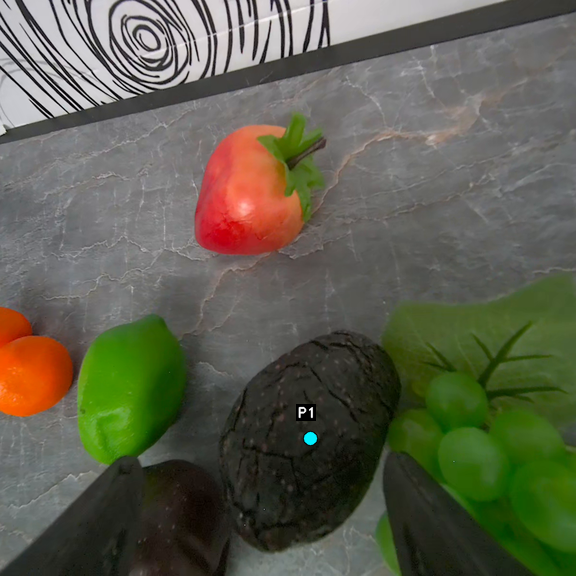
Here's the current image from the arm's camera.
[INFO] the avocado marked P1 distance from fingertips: 2cm
